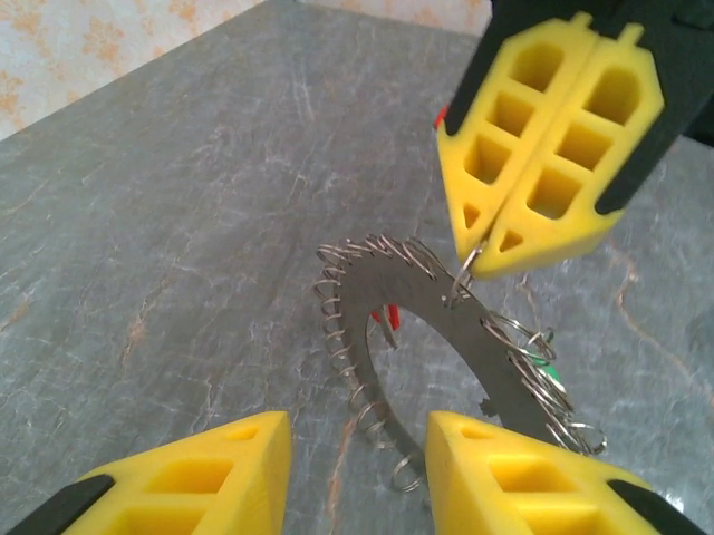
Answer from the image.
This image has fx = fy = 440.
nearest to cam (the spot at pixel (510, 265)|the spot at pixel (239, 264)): the spot at pixel (510, 265)
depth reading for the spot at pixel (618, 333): 0.287 m
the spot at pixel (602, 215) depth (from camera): 0.102 m
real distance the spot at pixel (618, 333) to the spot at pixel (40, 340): 0.399 m
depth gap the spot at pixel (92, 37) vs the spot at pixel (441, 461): 0.469 m
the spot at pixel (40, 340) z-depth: 0.311 m
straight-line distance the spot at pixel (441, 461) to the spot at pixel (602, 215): 0.068 m
